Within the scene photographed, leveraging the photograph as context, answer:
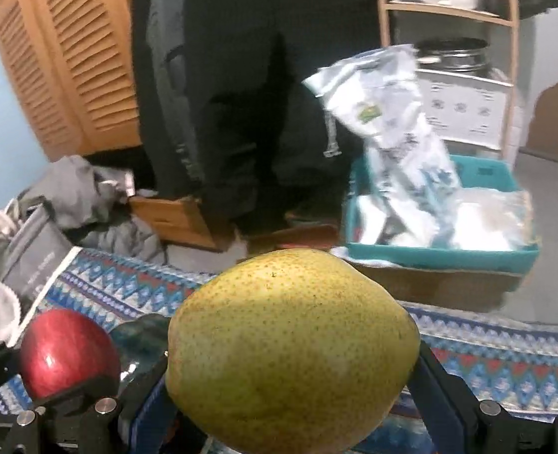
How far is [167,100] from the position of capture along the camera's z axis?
0.559 meters

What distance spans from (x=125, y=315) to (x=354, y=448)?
15.87 inches

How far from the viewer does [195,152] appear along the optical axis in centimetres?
59.8

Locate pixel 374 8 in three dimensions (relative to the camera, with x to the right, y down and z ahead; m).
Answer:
(0.193, -0.483, 0.526)

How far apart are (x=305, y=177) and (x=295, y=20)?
12.78 inches

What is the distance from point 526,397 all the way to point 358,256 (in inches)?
13.40

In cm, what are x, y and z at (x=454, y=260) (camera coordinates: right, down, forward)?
(28.1, 4.8, 43.8)

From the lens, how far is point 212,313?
83mm

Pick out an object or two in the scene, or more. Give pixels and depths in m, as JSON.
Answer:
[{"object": "green-yellow pear", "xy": [294, 355], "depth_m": 0.075}]

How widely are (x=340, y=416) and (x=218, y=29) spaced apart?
0.547 meters

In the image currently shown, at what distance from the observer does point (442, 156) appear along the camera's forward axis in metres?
0.553

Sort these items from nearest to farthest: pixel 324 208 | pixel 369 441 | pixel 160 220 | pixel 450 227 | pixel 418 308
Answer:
pixel 369 441, pixel 418 308, pixel 450 227, pixel 324 208, pixel 160 220

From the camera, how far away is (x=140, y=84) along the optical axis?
581mm

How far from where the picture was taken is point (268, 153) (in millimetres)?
642

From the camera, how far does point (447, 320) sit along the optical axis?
31.8 cm

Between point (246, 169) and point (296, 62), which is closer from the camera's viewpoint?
point (296, 62)

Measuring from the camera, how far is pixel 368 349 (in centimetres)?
7.9

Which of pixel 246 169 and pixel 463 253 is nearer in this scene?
pixel 463 253
